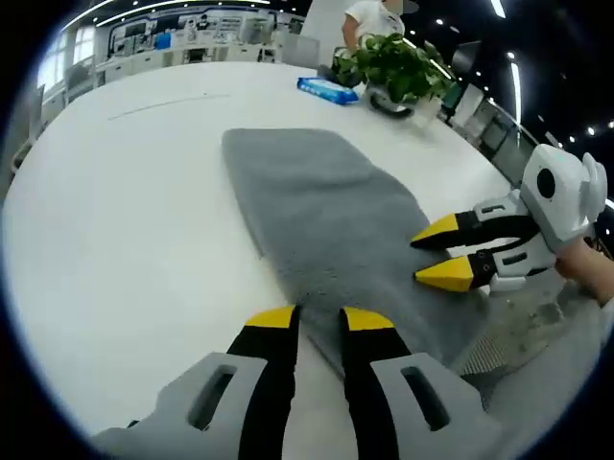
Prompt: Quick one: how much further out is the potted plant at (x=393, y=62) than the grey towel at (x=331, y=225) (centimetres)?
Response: About 26.3 centimetres.

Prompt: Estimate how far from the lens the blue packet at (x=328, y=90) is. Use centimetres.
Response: About 47.5 centimetres.

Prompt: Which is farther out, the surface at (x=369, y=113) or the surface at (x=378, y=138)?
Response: The surface at (x=369, y=113).

